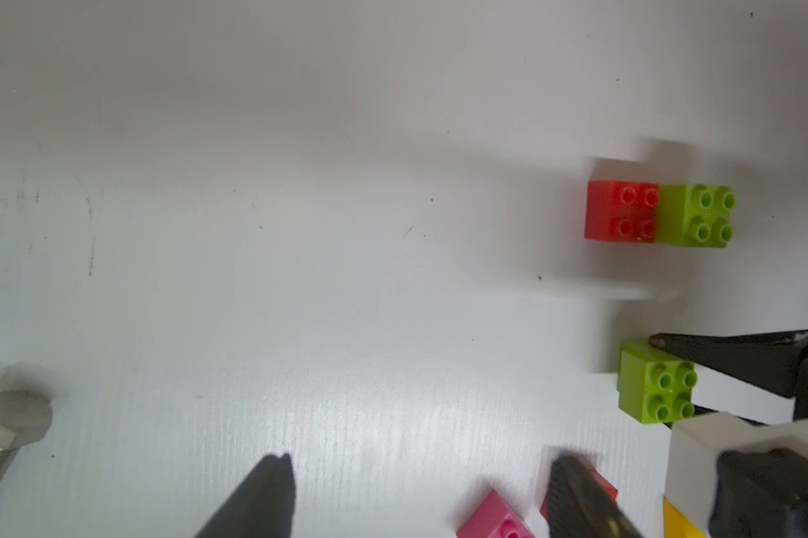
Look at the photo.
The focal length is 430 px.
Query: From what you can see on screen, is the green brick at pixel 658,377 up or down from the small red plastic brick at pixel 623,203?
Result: Down
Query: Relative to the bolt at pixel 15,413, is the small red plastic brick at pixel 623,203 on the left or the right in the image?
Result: Right
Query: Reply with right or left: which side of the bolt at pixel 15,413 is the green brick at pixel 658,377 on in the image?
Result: Right
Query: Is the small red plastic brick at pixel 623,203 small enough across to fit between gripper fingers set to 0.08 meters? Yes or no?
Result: Yes
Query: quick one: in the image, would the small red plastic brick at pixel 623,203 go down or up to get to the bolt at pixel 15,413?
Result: Down
